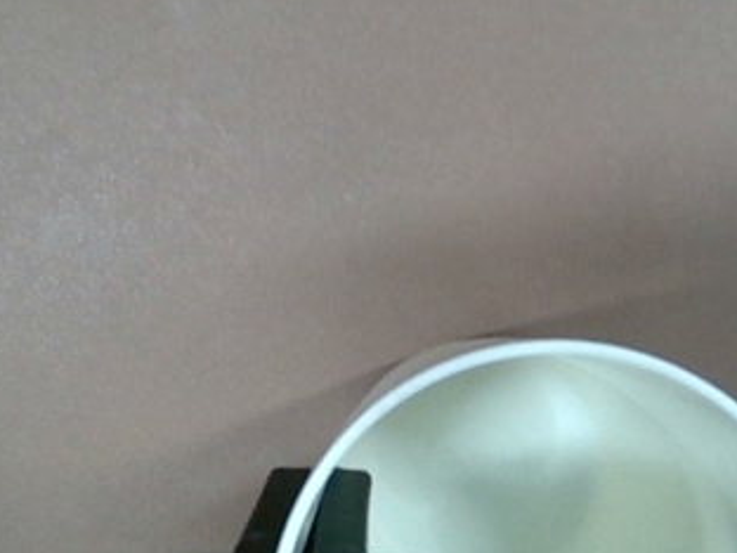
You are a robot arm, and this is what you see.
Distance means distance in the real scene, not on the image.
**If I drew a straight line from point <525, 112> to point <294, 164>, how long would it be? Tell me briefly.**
That's roughly 52 mm.

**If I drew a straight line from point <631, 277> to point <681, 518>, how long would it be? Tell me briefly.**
That's roughly 52 mm.

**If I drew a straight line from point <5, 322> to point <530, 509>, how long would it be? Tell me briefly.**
That's roughly 126 mm.

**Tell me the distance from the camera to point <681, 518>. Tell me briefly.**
Roughly 198 mm.

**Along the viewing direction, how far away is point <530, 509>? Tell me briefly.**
Depth: 212 mm.

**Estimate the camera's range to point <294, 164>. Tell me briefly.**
202 mm.

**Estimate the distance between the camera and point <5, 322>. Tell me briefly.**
The camera is 208 mm from point <5, 322>.

